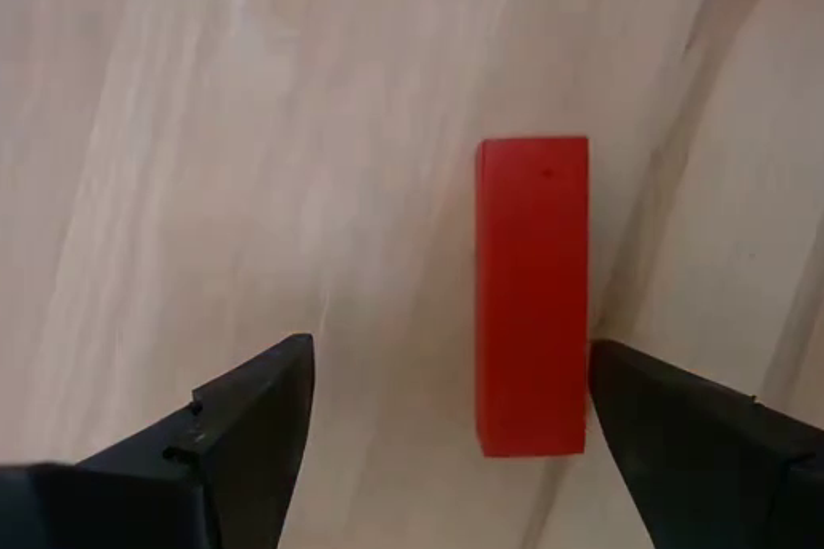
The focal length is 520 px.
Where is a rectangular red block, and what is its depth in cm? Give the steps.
Location: (532, 169)
Opposite edges: (532, 139), (532, 455)
Size in the image = 455 - 139 = 316 px
True size ≈ 7.3 cm
Distance = focal length × true size / size in the image = 520 × 7.3 / 316 = 12.0 cm
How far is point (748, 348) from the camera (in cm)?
13.9
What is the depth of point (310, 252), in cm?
13.9
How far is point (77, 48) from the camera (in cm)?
13.6
